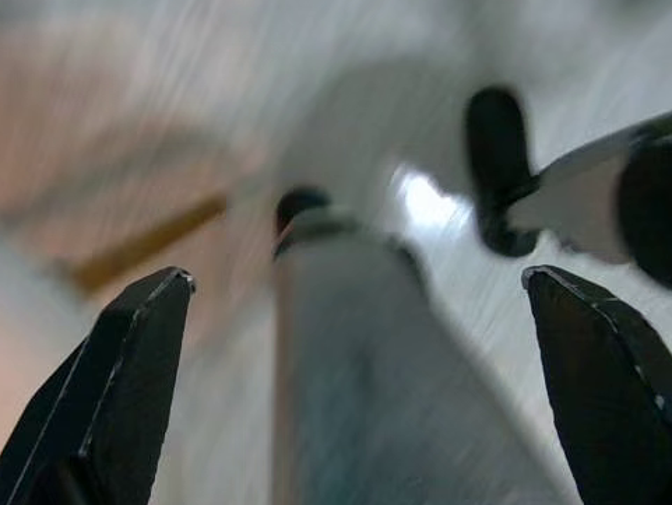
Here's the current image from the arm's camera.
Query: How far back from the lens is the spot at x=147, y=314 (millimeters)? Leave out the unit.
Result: 86
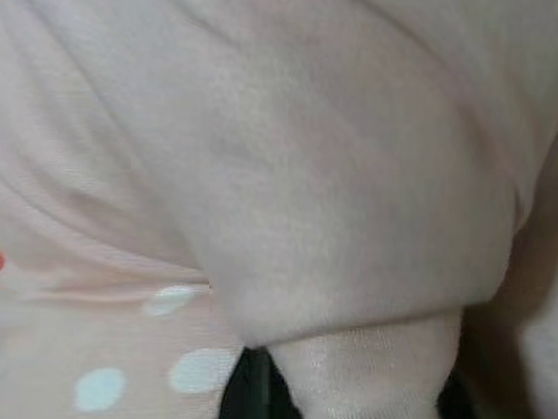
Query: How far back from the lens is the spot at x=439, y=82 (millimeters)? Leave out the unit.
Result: 63
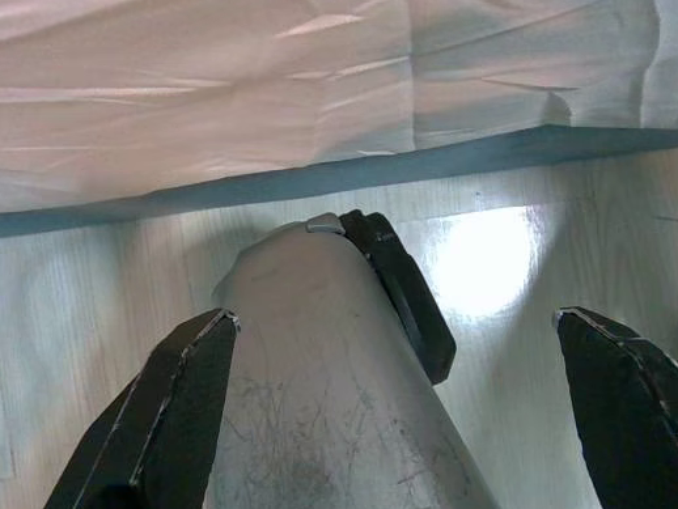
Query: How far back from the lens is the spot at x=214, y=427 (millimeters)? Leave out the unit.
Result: 96
